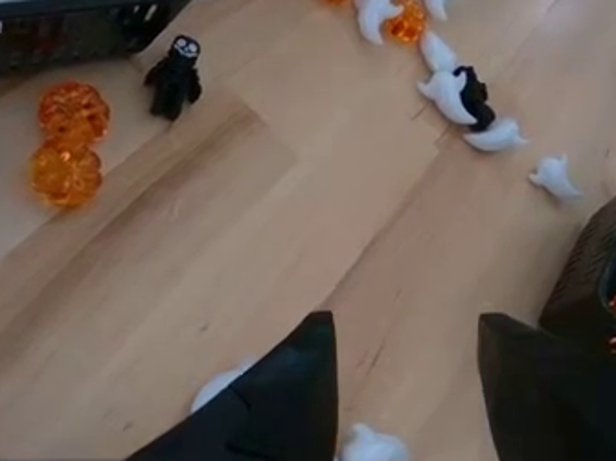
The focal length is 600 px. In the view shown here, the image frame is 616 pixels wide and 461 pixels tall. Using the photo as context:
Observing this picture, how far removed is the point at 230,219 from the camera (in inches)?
9.32

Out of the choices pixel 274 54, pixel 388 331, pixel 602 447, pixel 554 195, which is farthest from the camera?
pixel 554 195

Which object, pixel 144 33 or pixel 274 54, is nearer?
pixel 144 33

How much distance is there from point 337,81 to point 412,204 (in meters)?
0.069

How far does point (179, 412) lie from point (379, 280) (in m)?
0.099

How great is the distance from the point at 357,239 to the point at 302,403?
0.191 m

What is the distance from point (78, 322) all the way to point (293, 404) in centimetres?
15.0

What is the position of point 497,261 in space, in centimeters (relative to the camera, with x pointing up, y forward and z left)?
(-1.6, 29.0, -9.5)

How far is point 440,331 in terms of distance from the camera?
261mm

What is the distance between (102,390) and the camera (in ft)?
0.646

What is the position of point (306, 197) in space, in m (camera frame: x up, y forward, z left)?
(0.014, 0.255, 0.000)

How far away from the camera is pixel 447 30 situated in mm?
333

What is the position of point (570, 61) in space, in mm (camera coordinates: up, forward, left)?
(112, 379, -173)

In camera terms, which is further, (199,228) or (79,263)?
(199,228)

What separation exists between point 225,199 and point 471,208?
0.418 ft

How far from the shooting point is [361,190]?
269 millimetres

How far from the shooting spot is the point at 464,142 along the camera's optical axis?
309 mm

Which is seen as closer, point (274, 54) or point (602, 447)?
point (602, 447)

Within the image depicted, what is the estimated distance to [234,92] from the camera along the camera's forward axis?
0.845ft

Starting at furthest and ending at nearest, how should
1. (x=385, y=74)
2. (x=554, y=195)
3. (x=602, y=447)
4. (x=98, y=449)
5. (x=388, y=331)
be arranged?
(x=554, y=195) > (x=385, y=74) > (x=388, y=331) > (x=98, y=449) > (x=602, y=447)

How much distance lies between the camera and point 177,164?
0.772 feet

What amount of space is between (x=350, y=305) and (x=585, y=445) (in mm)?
182

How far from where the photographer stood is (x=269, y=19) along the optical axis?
280mm
